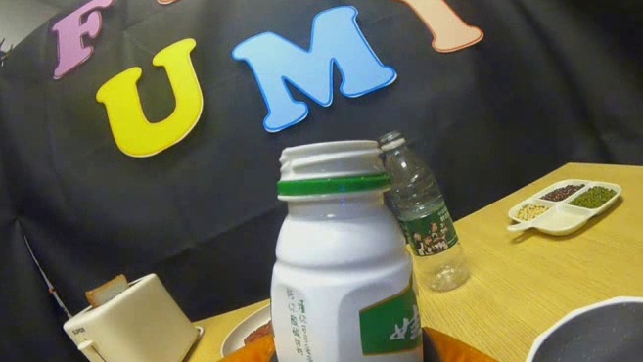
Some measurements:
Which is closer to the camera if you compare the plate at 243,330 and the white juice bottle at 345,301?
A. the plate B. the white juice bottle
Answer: B. the white juice bottle
